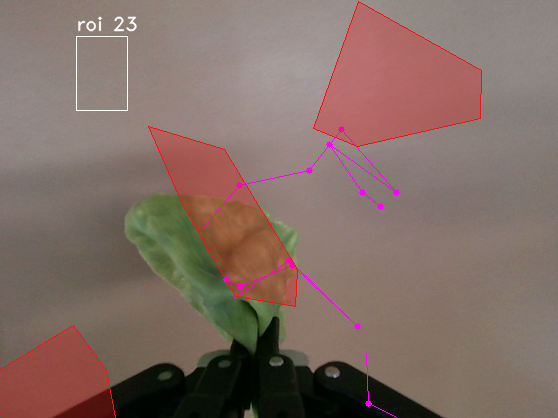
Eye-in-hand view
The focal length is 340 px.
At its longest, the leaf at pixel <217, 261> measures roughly 7.6 cm.
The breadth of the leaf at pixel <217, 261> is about 5.4 cm.
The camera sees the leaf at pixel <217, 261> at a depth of 14.8 cm.
